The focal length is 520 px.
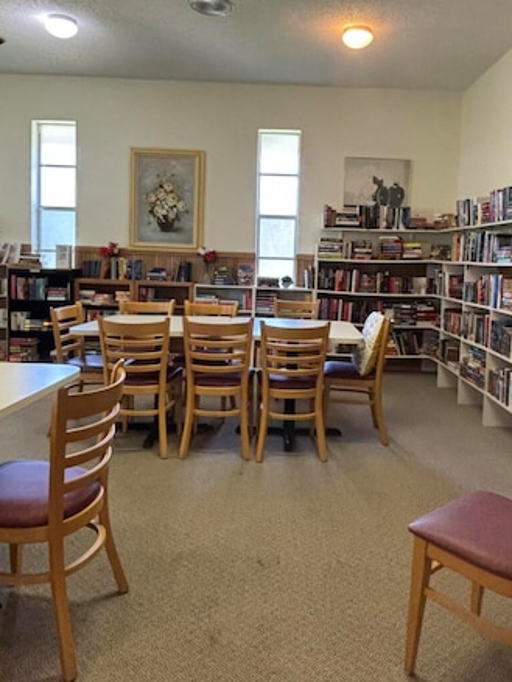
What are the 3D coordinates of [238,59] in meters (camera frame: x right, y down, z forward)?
(-0.15, -2.67, 4.66)

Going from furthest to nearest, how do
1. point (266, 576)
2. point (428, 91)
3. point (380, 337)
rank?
point (428, 91), point (380, 337), point (266, 576)

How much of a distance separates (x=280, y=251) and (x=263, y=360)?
2.75m

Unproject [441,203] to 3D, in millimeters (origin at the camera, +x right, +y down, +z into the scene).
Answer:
(2054, -1548, 5453)

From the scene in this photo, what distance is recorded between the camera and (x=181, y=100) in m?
5.41

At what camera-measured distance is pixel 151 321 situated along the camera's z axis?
324 centimetres

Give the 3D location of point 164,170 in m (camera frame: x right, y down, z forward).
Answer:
(-0.98, -1.89, 5.56)

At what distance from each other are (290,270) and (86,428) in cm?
433

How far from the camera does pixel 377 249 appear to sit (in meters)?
5.35

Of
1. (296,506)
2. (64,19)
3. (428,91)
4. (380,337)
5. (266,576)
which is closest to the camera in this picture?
(266,576)

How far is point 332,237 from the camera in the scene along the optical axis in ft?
18.5

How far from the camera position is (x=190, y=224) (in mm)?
5629

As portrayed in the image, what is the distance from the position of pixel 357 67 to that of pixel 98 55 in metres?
2.46

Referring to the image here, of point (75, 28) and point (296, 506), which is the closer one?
point (296, 506)

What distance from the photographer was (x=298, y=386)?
3333 millimetres

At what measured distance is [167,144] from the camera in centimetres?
551

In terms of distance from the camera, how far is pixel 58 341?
12.2 feet

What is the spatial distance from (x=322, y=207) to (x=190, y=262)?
5.11ft

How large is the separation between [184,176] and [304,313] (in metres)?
2.27

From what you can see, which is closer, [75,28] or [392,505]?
[392,505]

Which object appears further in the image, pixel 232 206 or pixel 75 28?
pixel 232 206

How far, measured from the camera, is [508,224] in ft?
13.1

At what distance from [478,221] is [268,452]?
274 centimetres
